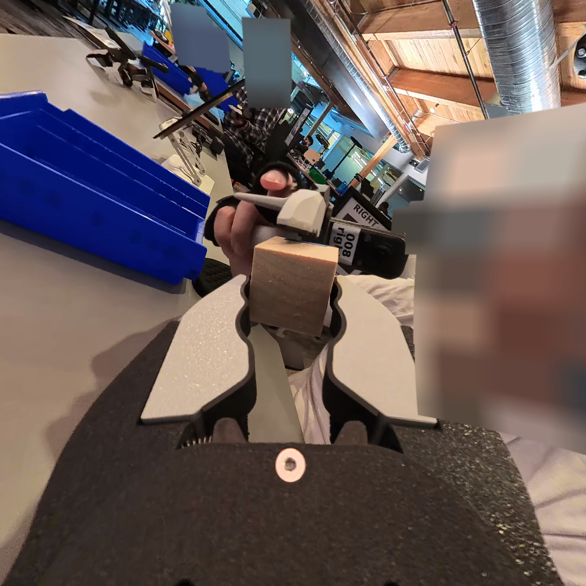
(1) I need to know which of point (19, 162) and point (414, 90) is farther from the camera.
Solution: Probably point (414, 90).
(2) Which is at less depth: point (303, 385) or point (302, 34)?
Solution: Point (303, 385) is nearer.
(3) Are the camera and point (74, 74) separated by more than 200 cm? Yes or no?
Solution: No.
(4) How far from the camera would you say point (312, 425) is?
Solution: About 41.0 cm.
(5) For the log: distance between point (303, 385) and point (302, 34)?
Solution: They're about 661.4 cm apart.
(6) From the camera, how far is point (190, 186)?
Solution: 50.4 cm.
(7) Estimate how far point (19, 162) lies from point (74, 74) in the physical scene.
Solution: roughly 94.9 cm
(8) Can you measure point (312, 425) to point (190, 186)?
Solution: Approximately 51.0 cm.
